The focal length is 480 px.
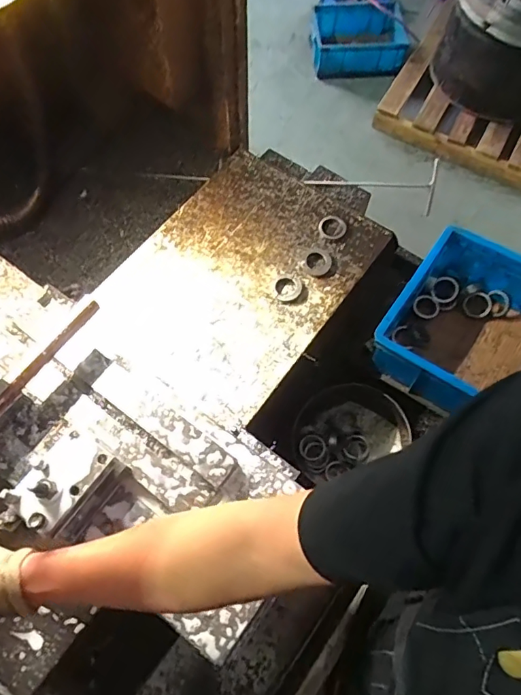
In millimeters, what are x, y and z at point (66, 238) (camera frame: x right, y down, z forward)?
(-409, -231, 1018)

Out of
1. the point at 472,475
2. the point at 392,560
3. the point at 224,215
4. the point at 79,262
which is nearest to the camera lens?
the point at 472,475

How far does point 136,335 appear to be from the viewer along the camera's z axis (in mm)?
714

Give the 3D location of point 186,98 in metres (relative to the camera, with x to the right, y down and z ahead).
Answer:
(-0.133, -0.448, 0.867)

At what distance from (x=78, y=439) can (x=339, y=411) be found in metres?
0.494

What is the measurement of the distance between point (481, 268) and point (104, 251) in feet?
2.432

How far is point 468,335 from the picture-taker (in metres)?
0.810

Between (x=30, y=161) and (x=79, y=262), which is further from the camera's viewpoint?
(x=79, y=262)

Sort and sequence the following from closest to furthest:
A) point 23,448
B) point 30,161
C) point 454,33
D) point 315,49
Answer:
1. point 23,448
2. point 30,161
3. point 454,33
4. point 315,49

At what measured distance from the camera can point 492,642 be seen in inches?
10.19

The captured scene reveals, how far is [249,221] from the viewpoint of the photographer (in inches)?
31.34

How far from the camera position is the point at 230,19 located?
78.1 cm

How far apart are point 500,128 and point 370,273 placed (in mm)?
1089

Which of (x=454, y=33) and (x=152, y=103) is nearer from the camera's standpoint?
(x=152, y=103)

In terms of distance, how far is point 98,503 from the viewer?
1.791 ft

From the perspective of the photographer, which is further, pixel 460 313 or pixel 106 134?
pixel 106 134

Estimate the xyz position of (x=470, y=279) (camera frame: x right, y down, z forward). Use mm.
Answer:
(350, -113, 804)

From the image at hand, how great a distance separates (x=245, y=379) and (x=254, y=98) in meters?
1.742

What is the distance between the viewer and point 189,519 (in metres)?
0.417

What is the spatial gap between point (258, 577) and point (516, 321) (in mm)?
648

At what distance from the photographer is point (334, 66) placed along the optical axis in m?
1.683

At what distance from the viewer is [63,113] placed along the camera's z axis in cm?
95.4

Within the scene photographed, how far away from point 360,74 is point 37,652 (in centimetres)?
179.4
